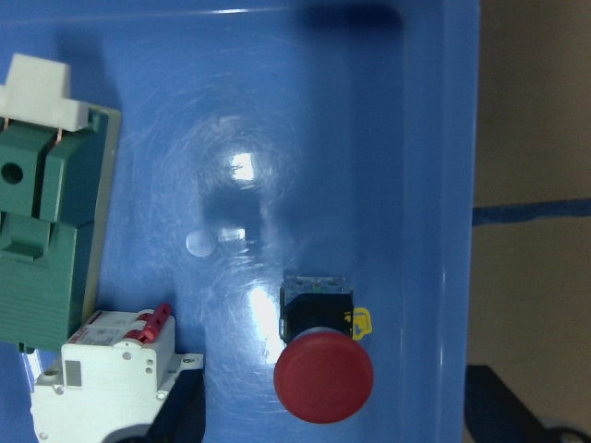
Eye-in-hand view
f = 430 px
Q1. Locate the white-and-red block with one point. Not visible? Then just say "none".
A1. (105,377)

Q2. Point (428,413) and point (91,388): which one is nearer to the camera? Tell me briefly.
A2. Point (91,388) is closer.

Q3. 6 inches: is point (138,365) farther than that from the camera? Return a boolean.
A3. True

